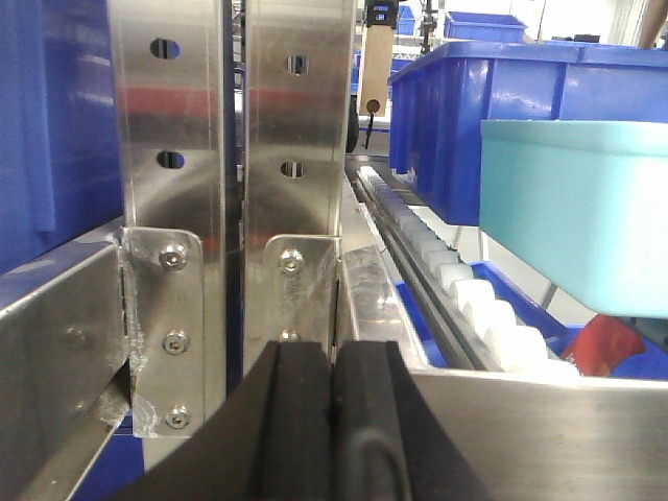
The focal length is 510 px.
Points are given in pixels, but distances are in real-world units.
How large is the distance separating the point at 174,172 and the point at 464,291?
8.24 inches

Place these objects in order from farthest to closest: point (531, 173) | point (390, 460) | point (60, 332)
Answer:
point (531, 173) > point (60, 332) > point (390, 460)

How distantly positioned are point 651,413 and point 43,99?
268 mm

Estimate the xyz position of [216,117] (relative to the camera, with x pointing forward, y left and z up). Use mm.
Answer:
(237, 48, 51)

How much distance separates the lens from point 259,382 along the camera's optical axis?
0.312 ft

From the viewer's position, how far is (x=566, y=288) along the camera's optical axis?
0.326m

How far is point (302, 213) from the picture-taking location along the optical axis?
26.3cm

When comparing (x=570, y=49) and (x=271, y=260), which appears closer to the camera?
(x=271, y=260)

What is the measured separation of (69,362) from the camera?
0.234 metres

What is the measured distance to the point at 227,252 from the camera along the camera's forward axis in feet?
0.867

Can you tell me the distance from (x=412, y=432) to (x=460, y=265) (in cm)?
35.5

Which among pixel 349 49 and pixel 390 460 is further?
pixel 349 49

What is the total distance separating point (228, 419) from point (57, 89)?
22.0 centimetres

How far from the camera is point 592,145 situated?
0.290 meters

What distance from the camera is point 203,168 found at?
246 mm

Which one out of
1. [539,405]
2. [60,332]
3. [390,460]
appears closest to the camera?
[390,460]

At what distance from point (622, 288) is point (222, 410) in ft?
0.903

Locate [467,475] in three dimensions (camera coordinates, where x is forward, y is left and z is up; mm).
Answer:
(71, -20, -34)

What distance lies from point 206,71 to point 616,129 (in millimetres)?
209

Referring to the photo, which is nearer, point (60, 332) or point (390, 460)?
point (390, 460)

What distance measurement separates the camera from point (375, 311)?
21.2 cm

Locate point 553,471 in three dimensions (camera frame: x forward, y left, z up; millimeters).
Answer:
(158, -71, -74)

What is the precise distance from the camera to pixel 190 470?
0.070 meters
